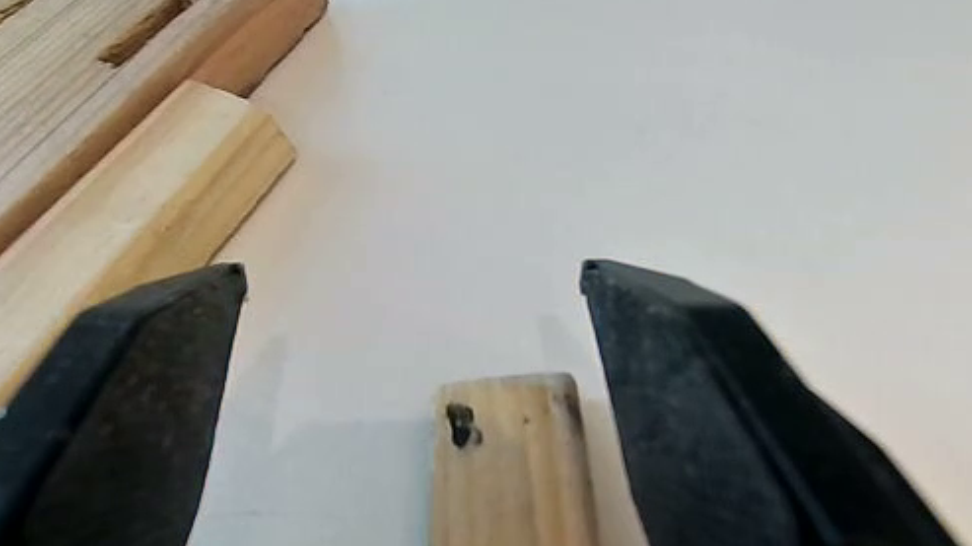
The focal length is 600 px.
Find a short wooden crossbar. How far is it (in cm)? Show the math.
Location: (515, 527)
Endpoints: (430, 528), (596, 528)
Size in pixels = 596 − 430 = 166 px
Physical size ≈ 2.5 cm
Distance from the camera = focal length × physical size / size in pixels = 600 × 2.5 / 166 = 9.0 cm
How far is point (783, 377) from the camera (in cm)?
6.1
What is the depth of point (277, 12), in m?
0.203
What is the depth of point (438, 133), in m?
0.164
